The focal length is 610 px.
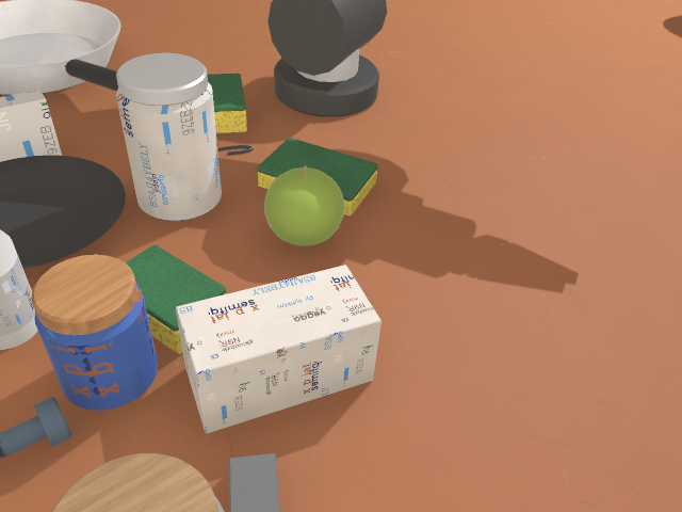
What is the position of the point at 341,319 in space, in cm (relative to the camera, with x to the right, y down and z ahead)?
(0.0, 4.4, 42.0)

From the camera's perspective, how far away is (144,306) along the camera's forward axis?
41.5cm

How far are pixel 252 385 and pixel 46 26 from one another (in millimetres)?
753

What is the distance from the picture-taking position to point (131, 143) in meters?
0.55

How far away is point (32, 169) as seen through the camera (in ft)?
2.06

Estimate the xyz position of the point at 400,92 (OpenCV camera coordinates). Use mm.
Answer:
(81, -223, 834)

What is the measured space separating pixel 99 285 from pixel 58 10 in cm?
68.5

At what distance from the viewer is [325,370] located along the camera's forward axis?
1.421 feet

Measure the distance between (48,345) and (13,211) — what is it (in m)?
0.26

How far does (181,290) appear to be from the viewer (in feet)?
1.58

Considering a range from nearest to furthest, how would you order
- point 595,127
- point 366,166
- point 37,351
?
point 37,351 → point 366,166 → point 595,127

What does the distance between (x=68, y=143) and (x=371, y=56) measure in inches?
17.91

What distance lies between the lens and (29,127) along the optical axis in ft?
2.06

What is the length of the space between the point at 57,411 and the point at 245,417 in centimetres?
12.3

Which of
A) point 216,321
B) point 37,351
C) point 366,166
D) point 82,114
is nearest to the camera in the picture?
point 216,321

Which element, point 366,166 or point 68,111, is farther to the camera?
point 68,111

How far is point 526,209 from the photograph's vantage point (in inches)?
25.42

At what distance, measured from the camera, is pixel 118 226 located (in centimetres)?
58.7

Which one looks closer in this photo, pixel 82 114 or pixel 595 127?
pixel 82 114

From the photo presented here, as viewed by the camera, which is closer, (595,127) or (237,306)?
(237,306)

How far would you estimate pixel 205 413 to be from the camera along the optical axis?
409 millimetres

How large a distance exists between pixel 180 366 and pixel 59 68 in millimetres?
480

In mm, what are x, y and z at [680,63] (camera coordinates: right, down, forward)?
(536, -304, 964)
